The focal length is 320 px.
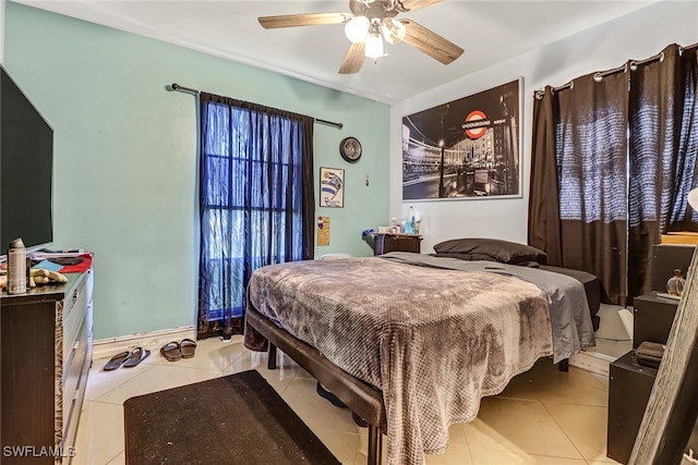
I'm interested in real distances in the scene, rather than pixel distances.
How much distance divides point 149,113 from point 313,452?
2821 millimetres

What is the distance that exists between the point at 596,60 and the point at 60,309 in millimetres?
3592

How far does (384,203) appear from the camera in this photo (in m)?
4.29

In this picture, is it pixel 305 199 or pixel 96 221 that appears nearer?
pixel 96 221

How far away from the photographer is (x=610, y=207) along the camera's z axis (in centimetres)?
231

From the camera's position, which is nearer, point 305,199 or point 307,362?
point 307,362

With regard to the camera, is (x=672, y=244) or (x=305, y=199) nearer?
(x=672, y=244)

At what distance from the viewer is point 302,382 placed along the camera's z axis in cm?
217

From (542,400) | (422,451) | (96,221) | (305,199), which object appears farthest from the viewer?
(305,199)

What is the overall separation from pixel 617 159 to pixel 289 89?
2989mm

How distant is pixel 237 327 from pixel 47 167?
188 centimetres

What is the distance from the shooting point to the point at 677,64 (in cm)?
200

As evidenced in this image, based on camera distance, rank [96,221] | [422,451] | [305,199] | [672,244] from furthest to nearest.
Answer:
[305,199], [96,221], [672,244], [422,451]

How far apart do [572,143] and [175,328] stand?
12.1 feet

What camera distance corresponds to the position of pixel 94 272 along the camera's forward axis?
8.29 ft

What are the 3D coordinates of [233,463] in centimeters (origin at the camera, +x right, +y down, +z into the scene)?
(-51, 103, 143)

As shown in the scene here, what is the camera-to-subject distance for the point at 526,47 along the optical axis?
112 inches

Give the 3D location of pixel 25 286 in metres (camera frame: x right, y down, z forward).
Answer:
(-1.15, 0.19, 1.14)

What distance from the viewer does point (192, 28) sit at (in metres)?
2.63

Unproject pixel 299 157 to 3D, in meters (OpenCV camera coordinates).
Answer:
(-0.53, -0.81, 3.43)

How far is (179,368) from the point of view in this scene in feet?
7.75

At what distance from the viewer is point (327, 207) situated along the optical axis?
374 centimetres

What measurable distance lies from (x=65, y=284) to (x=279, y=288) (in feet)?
3.16
